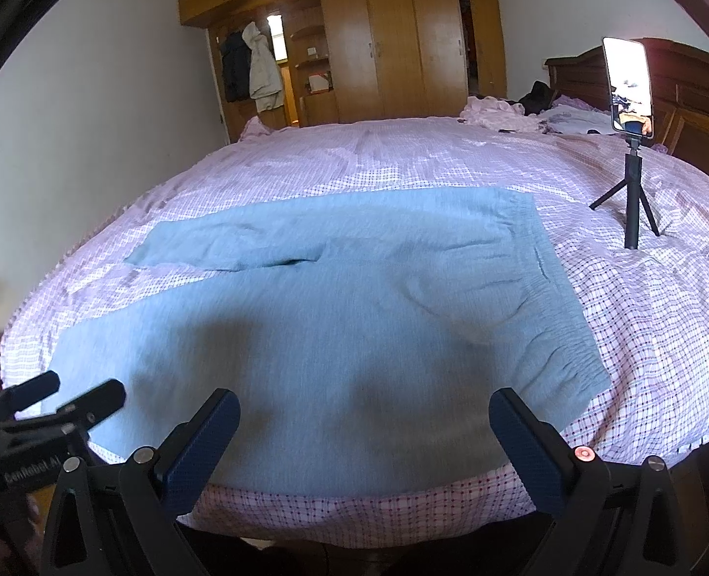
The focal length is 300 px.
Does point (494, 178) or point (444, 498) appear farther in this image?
point (494, 178)

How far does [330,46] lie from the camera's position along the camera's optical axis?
7.086ft

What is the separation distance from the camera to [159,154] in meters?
2.065

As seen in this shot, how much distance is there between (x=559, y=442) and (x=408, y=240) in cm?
27.5

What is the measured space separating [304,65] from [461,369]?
336.6 cm

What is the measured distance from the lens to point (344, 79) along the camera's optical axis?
7.699ft

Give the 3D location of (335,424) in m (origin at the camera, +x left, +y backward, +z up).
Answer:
(0.014, -0.191, -0.093)

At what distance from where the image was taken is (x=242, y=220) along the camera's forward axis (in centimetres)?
45.0

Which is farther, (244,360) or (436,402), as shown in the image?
(244,360)

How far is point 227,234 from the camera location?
1.351ft

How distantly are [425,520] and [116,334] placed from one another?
36.5cm

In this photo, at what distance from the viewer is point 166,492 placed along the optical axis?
5.1cm

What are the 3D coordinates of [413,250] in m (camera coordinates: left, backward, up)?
(-0.061, -0.304, 0.039)

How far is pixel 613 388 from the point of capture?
0.158 meters

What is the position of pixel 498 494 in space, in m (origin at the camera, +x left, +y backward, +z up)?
(-0.094, -0.147, -0.135)

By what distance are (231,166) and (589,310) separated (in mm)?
982

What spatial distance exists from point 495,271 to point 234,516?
0.316m

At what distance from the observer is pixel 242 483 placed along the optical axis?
17.0 cm

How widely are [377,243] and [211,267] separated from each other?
19.5 centimetres

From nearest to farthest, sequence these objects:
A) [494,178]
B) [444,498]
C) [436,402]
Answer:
[444,498] → [436,402] → [494,178]

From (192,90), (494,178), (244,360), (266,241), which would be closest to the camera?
(244,360)

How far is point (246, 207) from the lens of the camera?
48.2cm

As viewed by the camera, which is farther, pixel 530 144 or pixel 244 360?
pixel 530 144
